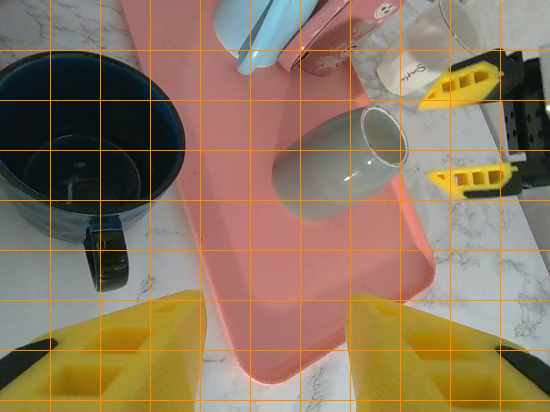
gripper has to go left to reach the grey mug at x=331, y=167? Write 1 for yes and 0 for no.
0
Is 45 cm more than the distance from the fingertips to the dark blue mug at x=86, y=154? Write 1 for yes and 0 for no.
1
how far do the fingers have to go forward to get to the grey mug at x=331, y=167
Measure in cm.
Approximately 17.4 cm.
